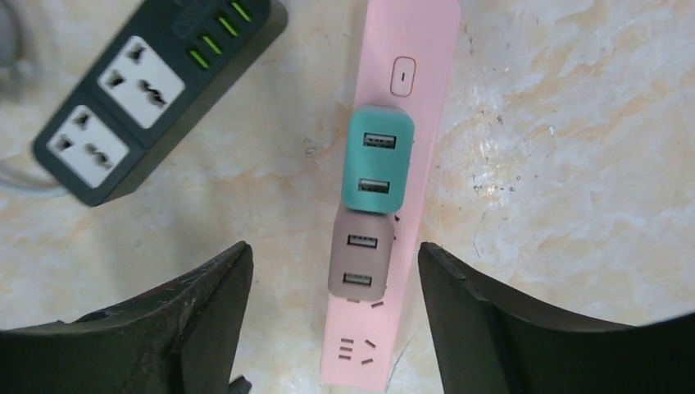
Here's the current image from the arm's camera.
> Using the black power strip as the anchor, which vertical direction in the image is the plug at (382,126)? Answer up or down.
down
> What's the horizontal direction, as seen in this image, that the black power strip should be moved to line up with the gripper?
right
> Which sideways direction is toward the plug for the gripper, left or right?
right
> Would a 1.2 centimetres forward shift leave the gripper's fingertips short of the plug? Write 1 for yes and 0 for no.
1
